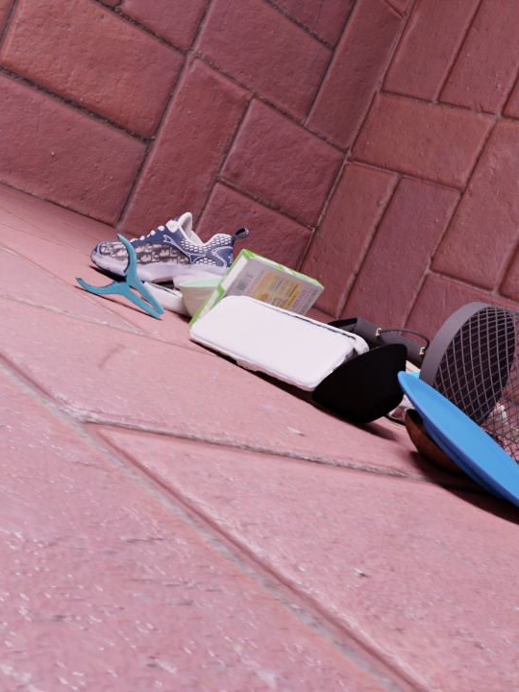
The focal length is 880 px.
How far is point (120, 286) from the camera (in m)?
1.133
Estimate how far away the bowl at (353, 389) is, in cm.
100.8
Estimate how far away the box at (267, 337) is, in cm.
110.9
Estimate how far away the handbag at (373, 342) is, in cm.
155.0
